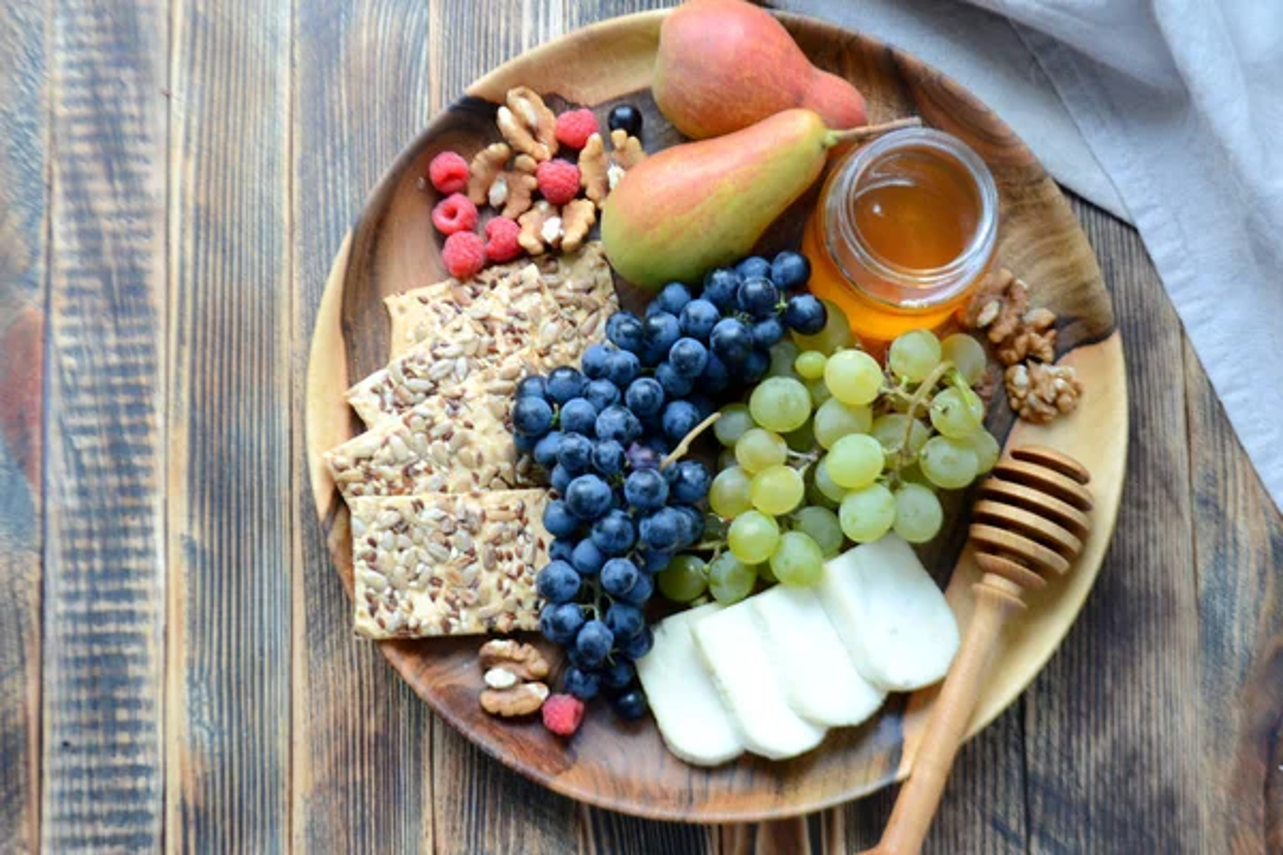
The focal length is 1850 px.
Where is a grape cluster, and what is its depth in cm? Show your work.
Pixel: (634, 445)
Edges: (565, 689), (753, 257)
Apparent size = √((753 − 565)² + (689 − 257)²) = 471 px
Actual size ≈ 16.2 cm
Depth = focal length × actual size / apparent size = 1850 × 16.2 / 471 = 63.6 cm
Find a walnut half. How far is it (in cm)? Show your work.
Pixel: (1042, 390)
Edges: (1008, 387), (1080, 394)
Apparent size = √((1080 − 1008)² + (394 − 387)²) = 72 px
Actual size ≈ 2.6 cm
Depth = focal length × actual size / apparent size = 1850 × 2.6 / 72 = 66.8 cm
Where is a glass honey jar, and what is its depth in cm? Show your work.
Pixel: (903, 231)
Edges: (852, 330), (956, 137)
Apparent size = √((956 − 852)² + (330 − 137)²) = 219 px
Actual size ≈ 7.8 cm
Depth = focal length × actual size / apparent size = 1850 × 7.8 / 219 = 65.9 cm
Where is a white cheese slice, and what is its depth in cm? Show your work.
Pixel: (687, 695)
Edges: (663, 620), (708, 764)
Apparent size = √((708 − 663)² + (764 − 620)²) = 151 px
Actual size ≈ 5.3 cm
Depth = focal length × actual size / apparent size = 1850 × 5.3 / 151 = 64.9 cm
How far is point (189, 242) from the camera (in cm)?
71.6
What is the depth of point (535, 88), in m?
0.684
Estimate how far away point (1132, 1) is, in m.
0.688
